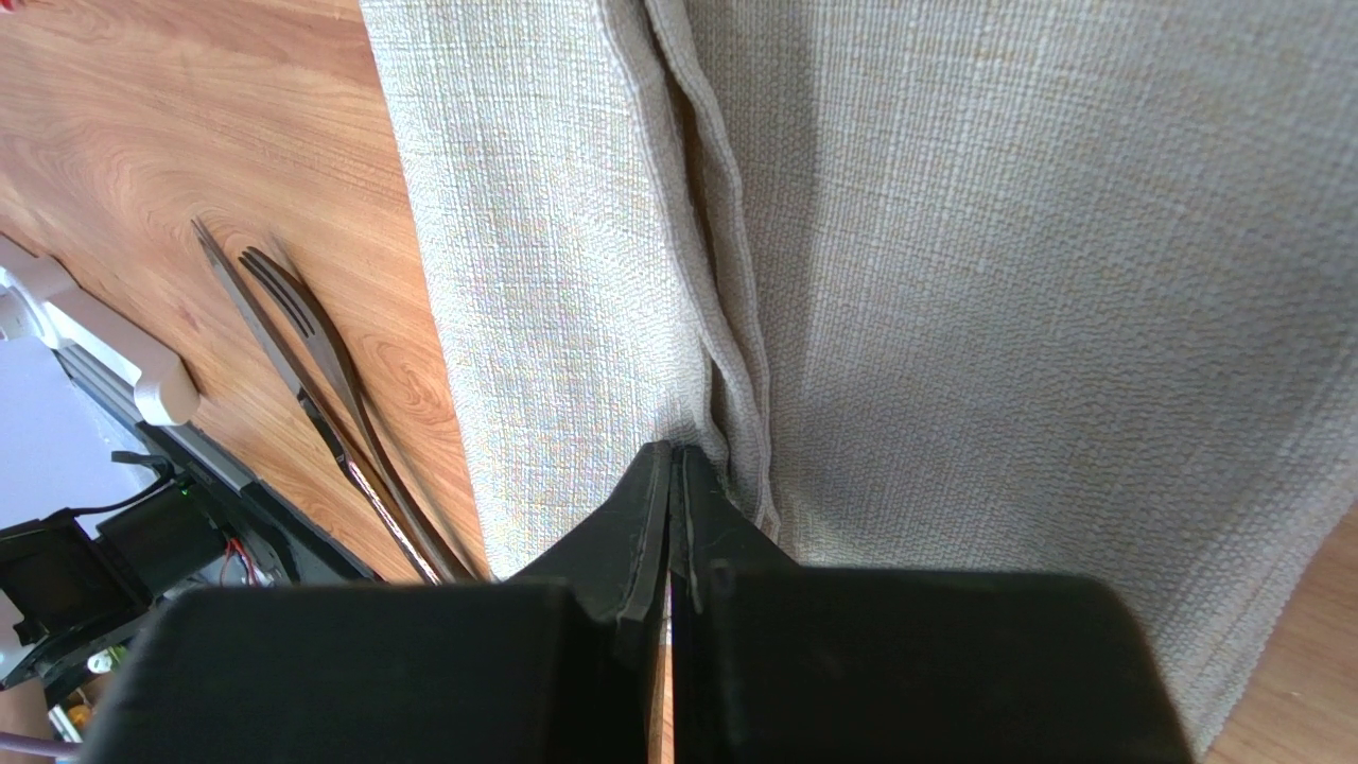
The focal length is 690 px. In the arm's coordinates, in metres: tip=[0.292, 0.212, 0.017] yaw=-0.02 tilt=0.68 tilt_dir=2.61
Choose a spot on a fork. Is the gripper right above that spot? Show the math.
Fork: at (294, 298)
Going straight down, the gripper lands at: (676, 450)
Offset right in the image ≈ -0.161 m
Offset up in the image ≈ -0.006 m (measured parallel to the ground, though from here the point appears above the landing spot)
Image right, in the arm's axes = (cos(yaw), sin(yaw)) = (cos(-0.02), sin(-0.02)) = (1.000, -0.020)
Image up, in the arm's axes = (-sin(yaw), cos(yaw)) = (0.020, 1.000)
Move = offset right · image right + offset up · image up = -0.161 · (1.000, -0.020) + (-0.006) · (0.020, 1.000) = (-0.161, -0.003) m
New position = tip + move = (0.292, 0.212) + (-0.161, -0.003) = (0.131, 0.209) m
Distance to move = √((-0.161)² + (-0.003)²) = 0.161 m
Lined up (within 0.02 m)? 0.161 ≥ 0.02, so no
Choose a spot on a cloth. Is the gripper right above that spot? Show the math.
Cloth: at (907, 247)
Going straight down, the gripper lands at: (676, 450)
Offset right in the image ≈ 0.043 m
Offset up in the image ≈ 0.057 m
Image right, in the arm's axes = (cos(yaw), sin(yaw)) = (cos(-0.02), sin(-0.02)) = (1.000, -0.020)
Image up, in the arm's axes = (-sin(yaw), cos(yaw)) = (0.020, 1.000)
Move = offset right · image right + offset up · image up = 0.043 · (1.000, -0.020) + 0.057 · (0.020, 1.000) = (0.044, 0.056) m
New position = tip + move = (0.292, 0.212) + (0.044, 0.056) = (0.336, 0.268) m
Distance to move = √(0.044² + 0.056²) = 0.071 m
Lined up (within 0.02 m)? 0.071 ≥ 0.02, so no
